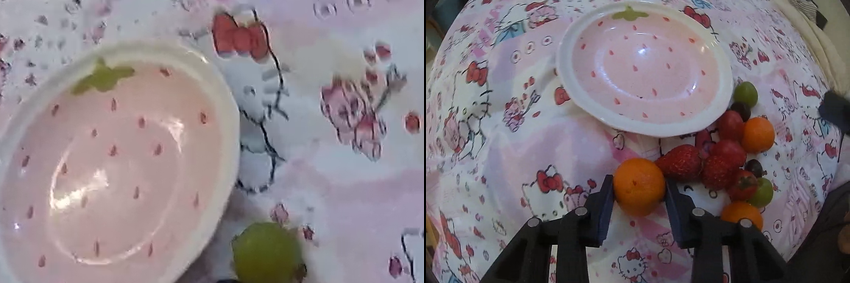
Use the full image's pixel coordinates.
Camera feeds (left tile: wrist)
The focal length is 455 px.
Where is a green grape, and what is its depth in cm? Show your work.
Position in the image: (265, 255)
Edge pixels: (232, 263), (302, 253)
Size in the image = sqrt((302 - 232)^2 + (263 - 253)^2) = 71 px
Actual size ≈ 3.3 cm
Distance from the camera = focal length * actual size / size in the image = 455 * 3.3 / 71 = 21.1 cm
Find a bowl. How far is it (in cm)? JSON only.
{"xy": [224, 134], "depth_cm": 25.6}
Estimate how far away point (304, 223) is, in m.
0.22
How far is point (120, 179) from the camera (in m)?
0.29
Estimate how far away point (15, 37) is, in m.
0.38
